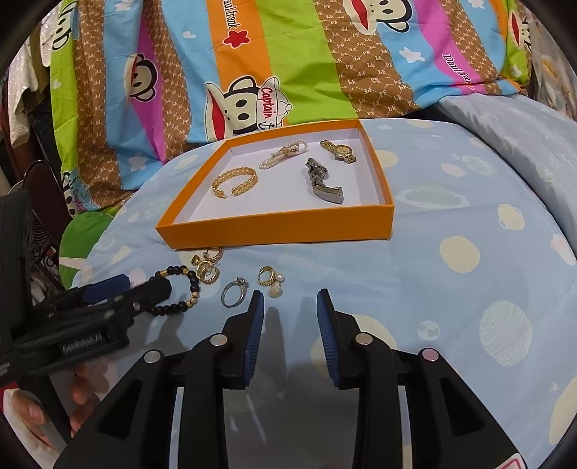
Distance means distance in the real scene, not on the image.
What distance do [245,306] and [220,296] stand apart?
0.078 ft

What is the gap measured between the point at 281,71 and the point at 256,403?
0.57m

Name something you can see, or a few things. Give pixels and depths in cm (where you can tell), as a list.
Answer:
- pearl earring (271,281): 15.5 cm
- pale blue pillow (512,123)
- silver ring (234,288)
- black bead bracelet (180,295)
- gold watch (340,149): 25.1 cm
- orange tray (273,230): 16.7 cm

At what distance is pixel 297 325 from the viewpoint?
13.0 centimetres

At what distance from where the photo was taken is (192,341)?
137 millimetres

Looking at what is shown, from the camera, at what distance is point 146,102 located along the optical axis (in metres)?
0.49

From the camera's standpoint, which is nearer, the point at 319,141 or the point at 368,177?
the point at 368,177

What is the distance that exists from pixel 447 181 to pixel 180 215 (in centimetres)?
28.7

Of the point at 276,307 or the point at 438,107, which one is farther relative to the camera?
the point at 438,107

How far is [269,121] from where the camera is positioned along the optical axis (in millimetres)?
449

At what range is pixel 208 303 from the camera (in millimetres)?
157

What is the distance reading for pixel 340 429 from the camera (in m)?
0.08

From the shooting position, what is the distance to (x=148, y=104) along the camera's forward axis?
1.629 feet

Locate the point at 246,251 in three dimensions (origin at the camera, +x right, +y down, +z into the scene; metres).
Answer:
(-0.036, 0.007, 0.183)

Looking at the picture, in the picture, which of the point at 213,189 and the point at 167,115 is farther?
the point at 167,115

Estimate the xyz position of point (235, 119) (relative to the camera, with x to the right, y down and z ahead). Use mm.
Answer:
(-123, -280, 444)

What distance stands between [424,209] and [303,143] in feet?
0.62

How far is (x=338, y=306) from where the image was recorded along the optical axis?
132 millimetres
